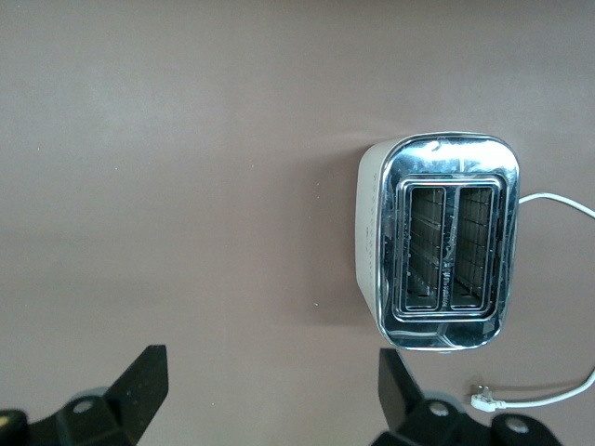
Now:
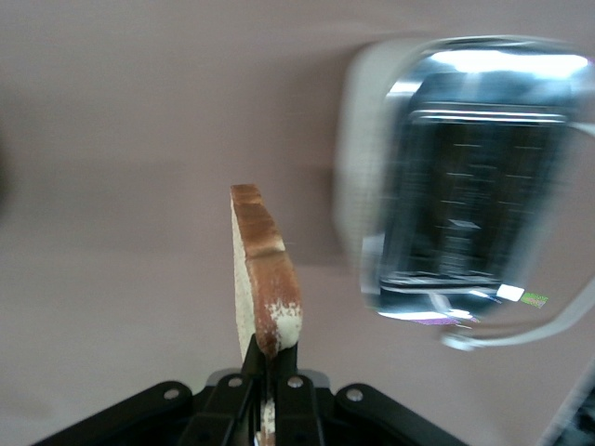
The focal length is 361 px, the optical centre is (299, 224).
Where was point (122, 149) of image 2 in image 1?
[190, 225]
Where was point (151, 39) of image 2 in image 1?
[218, 148]
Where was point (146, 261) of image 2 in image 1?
[198, 318]
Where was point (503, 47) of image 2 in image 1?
[453, 139]
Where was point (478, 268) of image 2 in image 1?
[467, 302]
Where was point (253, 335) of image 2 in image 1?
on the gripper
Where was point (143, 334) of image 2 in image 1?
[189, 390]
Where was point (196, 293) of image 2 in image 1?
[238, 349]
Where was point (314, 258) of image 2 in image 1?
[340, 316]
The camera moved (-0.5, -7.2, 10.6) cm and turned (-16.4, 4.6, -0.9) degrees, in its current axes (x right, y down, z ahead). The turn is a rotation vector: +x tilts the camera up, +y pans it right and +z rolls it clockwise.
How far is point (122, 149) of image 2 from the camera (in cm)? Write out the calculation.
Match in image 1: (190, 225)
Lens distortion: small
With the camera's turn undone = (190, 225) rotated by (16.4, -4.6, 0.9) degrees = (153, 115)
Parallax in y = 115 - 149 = -34 px
Pixels from centre = 115 - 224 = -109 px
Depth = (focal length × move down - pixels from centre × move ahead) / parallax = (361 × (-7.2) - (-109) × 10.6) / (-34) = (-2599.2 - (-1155.4)) / (-34) = -1443.8 / (-34) = 42.5 cm
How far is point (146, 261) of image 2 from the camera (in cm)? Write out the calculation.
Match in image 1: (198, 318)
Lens distortion: small
With the camera's turn undone = (198, 318) rotated by (16.4, -4.6, 0.9) degrees = (169, 212)
Parallax in y = 212 - 261 = -49 px
Pixels from centre = 212 - 224 = -12 px
Depth = (focal length × move down - pixels from centre × move ahead) / parallax = (361 × (-7.2) - (-12) × 10.6) / (-49) = (-2599.2 - (-127.2)) / (-49) = -2472 / (-49) = 50.4 cm
